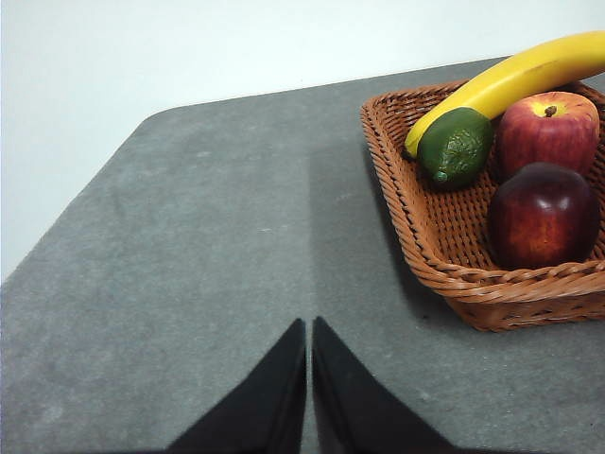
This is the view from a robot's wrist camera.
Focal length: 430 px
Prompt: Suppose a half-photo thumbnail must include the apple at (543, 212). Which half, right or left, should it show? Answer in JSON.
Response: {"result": "right"}

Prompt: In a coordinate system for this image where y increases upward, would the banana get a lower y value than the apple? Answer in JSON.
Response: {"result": "no"}

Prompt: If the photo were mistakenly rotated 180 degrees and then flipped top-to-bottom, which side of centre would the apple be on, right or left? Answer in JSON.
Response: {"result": "left"}

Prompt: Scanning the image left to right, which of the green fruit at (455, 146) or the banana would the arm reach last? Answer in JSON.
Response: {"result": "the banana"}

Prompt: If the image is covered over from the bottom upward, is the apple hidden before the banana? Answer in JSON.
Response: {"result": "yes"}

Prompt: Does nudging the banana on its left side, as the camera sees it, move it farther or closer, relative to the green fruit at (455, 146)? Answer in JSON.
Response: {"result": "farther"}

